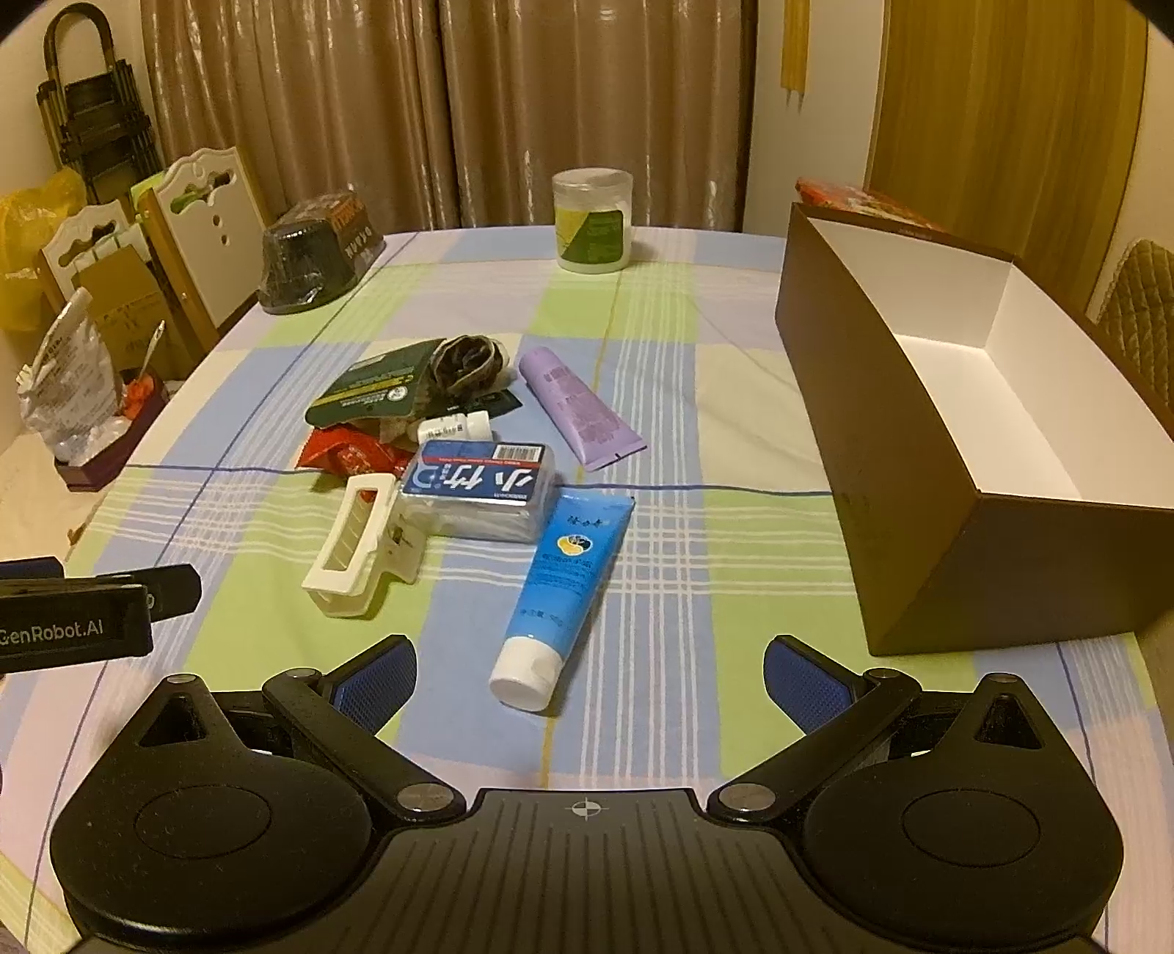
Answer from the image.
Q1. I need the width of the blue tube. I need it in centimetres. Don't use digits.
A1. Three centimetres

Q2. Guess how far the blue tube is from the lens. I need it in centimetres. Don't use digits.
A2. Thirty centimetres

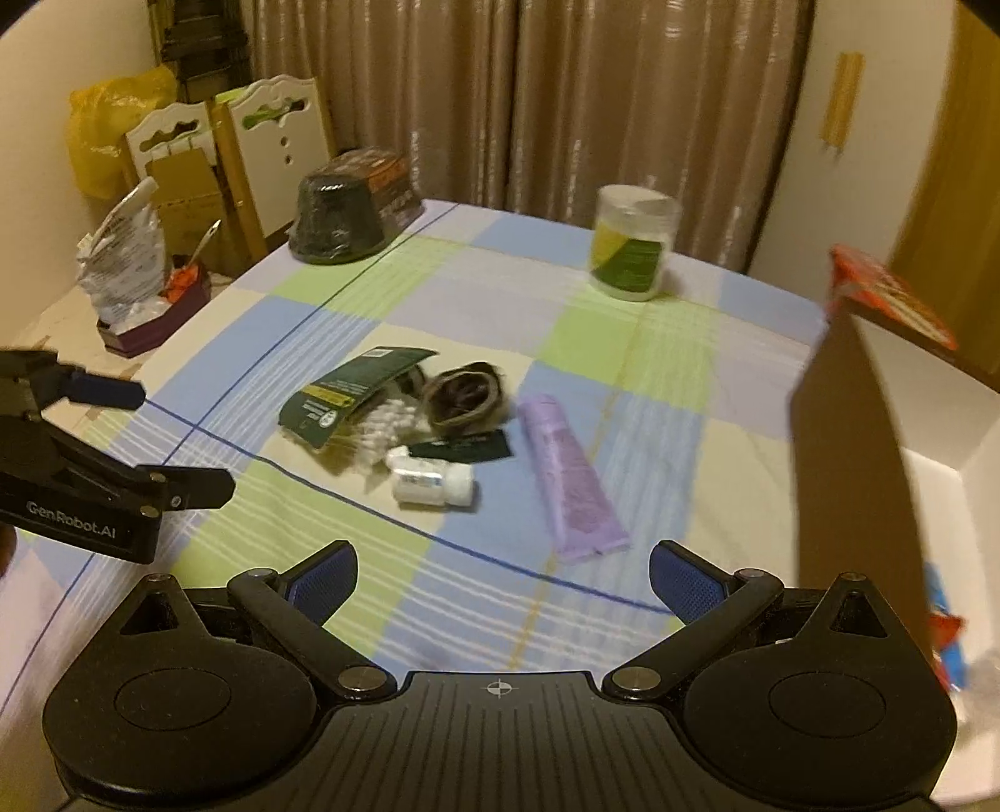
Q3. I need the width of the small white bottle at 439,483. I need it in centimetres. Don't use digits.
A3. Three centimetres

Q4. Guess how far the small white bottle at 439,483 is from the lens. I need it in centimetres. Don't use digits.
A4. Twenty-seven centimetres

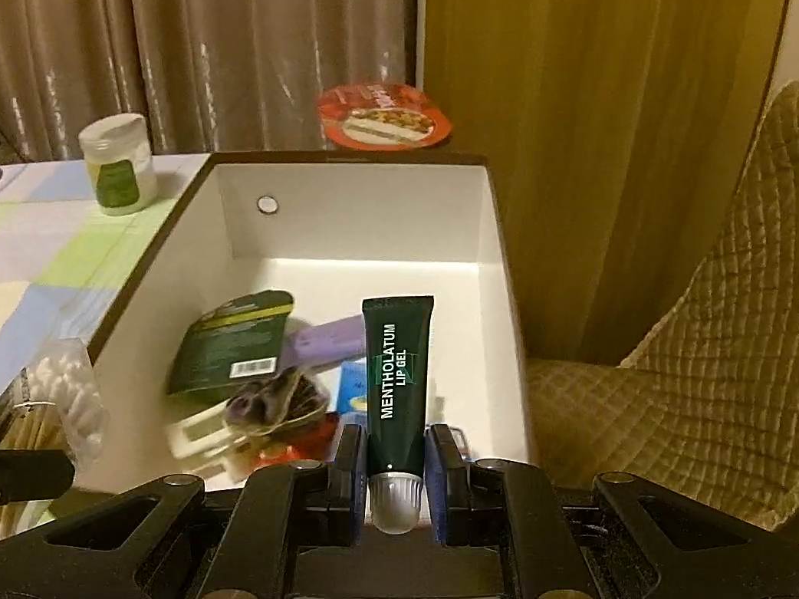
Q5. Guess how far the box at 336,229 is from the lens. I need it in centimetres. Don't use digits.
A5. Fifty-three centimetres

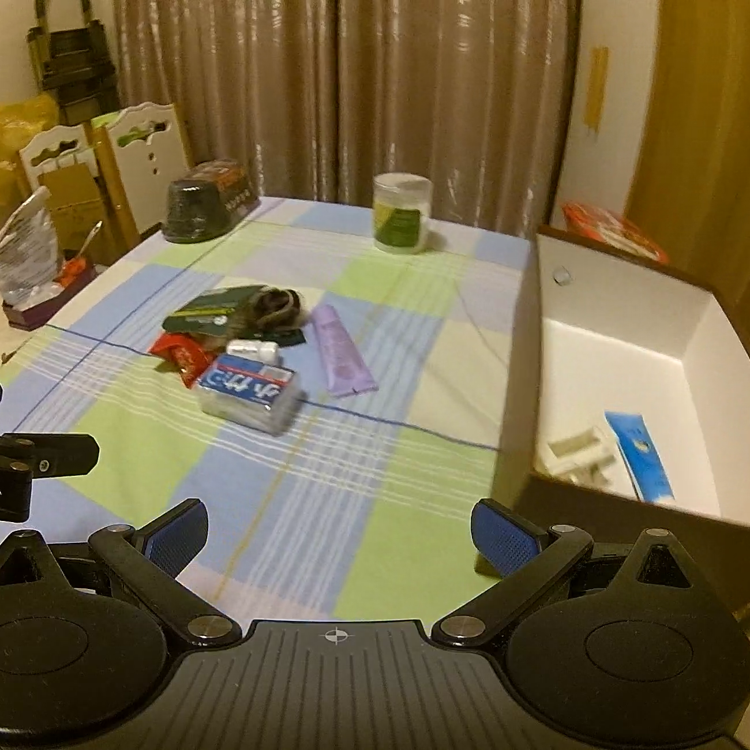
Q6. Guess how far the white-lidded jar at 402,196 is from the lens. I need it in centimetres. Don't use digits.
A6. Fifty-three centimetres

